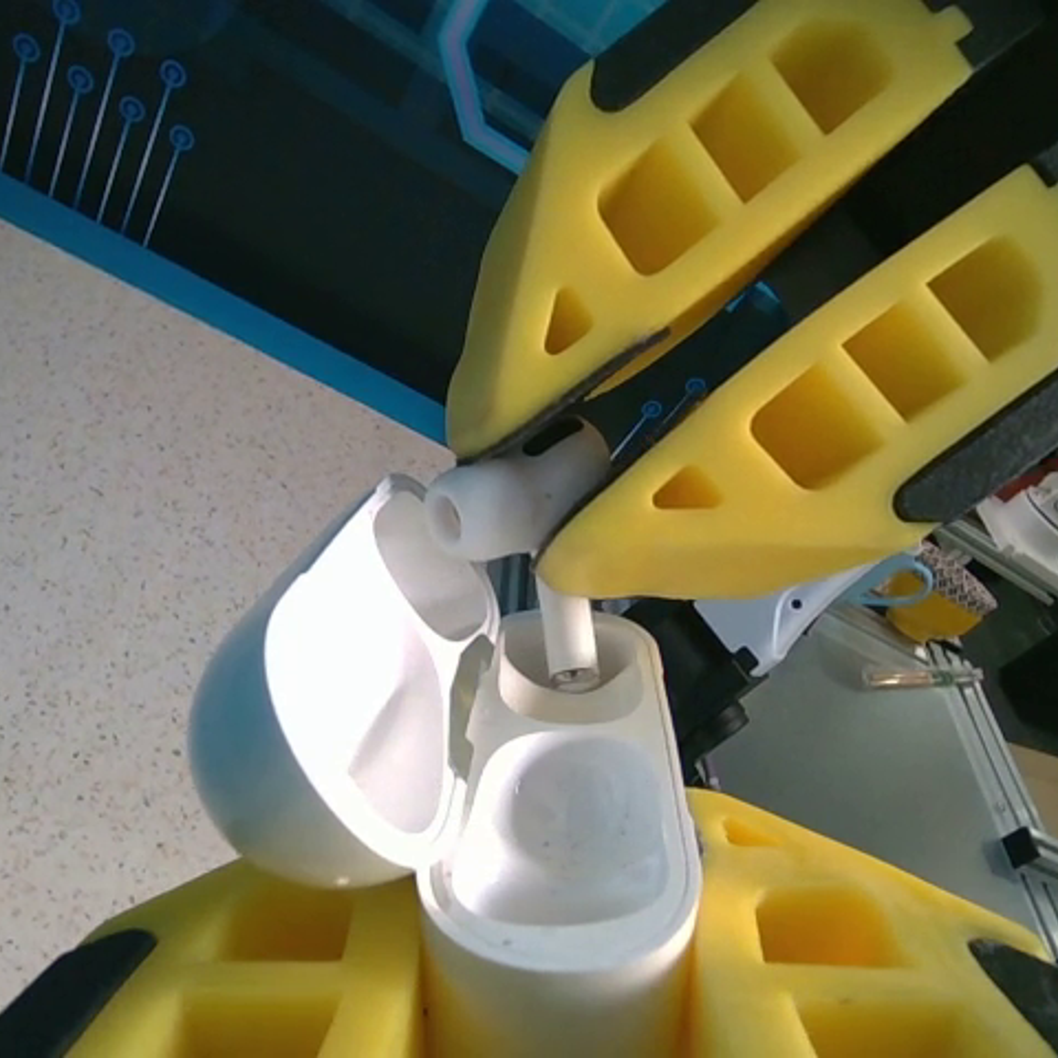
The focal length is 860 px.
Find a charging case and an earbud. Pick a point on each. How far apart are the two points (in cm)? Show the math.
Charging case: pixel (567, 880), depth ~ 6.7 cm
Earbud: pixel (501, 503), depth ~ 8.9 cm
Offset in the image plane ~ 3.1 cm
Depth offset = 8.9 - 6.7 = 2.2 cm
Straight-line distance = sqrt(offset in the image plane**2 + depth offset**2) = sqrt(3.1**2 + 2.2**2) = 3.8 cm
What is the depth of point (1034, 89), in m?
0.102
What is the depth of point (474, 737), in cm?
7.8
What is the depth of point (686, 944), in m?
0.060
